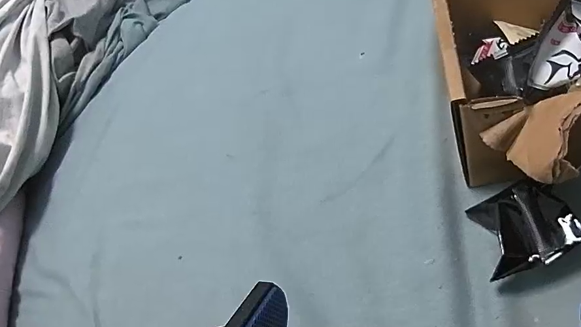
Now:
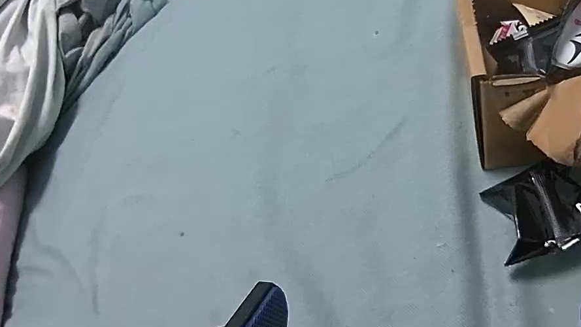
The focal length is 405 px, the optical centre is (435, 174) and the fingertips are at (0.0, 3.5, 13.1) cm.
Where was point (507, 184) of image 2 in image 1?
[491, 202]
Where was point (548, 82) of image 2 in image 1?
[526, 103]
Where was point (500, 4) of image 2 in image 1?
[481, 23]
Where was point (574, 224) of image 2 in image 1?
[556, 239]
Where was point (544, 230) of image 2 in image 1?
[528, 245]
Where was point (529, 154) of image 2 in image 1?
[511, 171]
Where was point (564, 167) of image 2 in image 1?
[544, 184]
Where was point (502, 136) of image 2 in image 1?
[484, 154]
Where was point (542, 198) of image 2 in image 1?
[524, 214]
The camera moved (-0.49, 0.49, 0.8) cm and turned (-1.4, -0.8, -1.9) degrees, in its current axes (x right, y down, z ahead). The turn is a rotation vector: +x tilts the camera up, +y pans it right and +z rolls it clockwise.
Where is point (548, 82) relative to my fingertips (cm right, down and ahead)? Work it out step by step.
Match in image 1: (526, 103)
Lens distortion: too large to triangulate
Estimated depth ≈ 17.3 cm
Right of the camera ≈ 5.1 cm
Down from the camera ≈ -4.1 cm
From the fingertips = (right, down, depth) − fingertips = (5.1, -4.1, 17.3) − (0.0, 3.5, 13.1) = (5.1, -7.6, 4.2) cm
Between the fingers? no
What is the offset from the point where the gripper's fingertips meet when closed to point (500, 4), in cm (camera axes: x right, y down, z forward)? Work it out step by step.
Match in image 1: (481, 23)
Lens distortion: too large to triangulate
Estimated depth ≈ 27.3 cm
Right of the camera ≈ 4.8 cm
Down from the camera ≈ -12.3 cm
From the fingertips = (right, down, depth) − fingertips = (4.8, -12.3, 27.3) − (0.0, 3.5, 13.1) = (4.8, -15.8, 14.2) cm
Between the fingers? no
